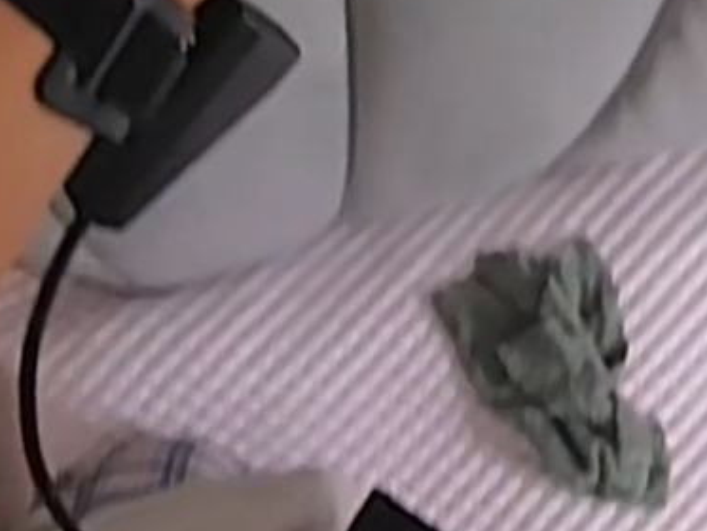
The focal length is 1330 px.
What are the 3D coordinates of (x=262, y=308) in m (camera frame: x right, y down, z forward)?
(-0.061, 0.029, 0.915)

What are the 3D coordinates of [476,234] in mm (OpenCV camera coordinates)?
(87, -22, 941)

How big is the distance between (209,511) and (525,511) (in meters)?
0.424

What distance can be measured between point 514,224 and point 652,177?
0.354 ft

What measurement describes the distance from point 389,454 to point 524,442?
92mm

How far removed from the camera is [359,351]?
0.912 meters

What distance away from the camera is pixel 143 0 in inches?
11.72

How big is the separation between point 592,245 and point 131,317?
0.319m

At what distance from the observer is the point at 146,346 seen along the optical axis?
907 mm

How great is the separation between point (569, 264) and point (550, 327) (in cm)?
5.2

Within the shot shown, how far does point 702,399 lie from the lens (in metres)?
0.914

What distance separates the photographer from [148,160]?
357 mm

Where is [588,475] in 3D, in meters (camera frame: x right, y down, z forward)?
(0.158, 0.141, 0.887)

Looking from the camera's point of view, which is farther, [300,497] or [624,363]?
[624,363]

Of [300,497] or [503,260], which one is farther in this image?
[503,260]

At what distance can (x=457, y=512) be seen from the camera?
0.914 metres

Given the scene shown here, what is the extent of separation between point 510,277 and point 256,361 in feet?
0.594

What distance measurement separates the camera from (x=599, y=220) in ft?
3.077

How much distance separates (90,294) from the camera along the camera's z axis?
3.082 ft

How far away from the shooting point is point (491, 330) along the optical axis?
2.955ft

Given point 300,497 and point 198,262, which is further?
point 198,262
